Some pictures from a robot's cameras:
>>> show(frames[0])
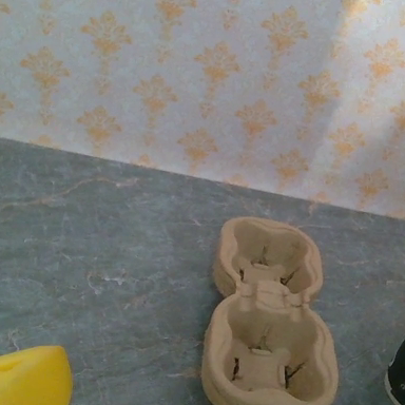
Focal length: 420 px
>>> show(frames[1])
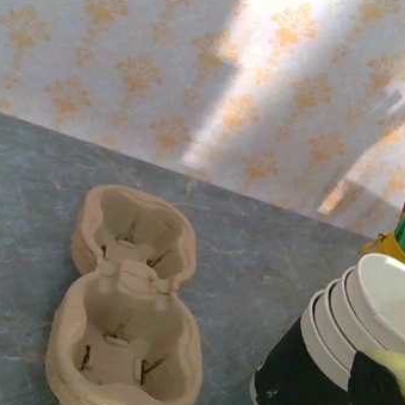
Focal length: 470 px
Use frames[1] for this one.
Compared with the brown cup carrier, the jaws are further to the right in the image.
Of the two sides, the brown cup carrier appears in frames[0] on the right.
